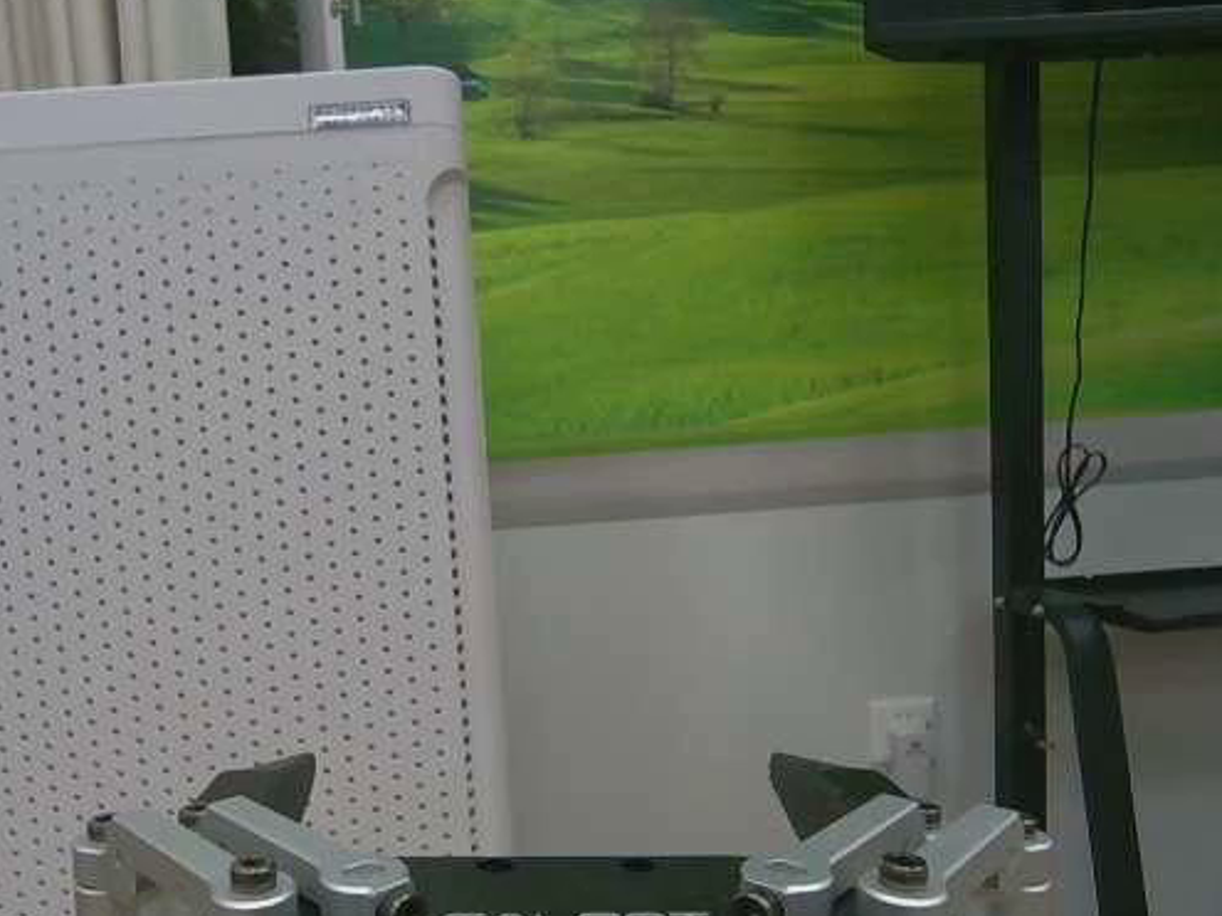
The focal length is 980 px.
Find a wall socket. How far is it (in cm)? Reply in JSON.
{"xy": [904, 722], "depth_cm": 124.9}
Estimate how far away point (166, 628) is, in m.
0.710
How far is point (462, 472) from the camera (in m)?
0.711
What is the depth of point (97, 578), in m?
0.706
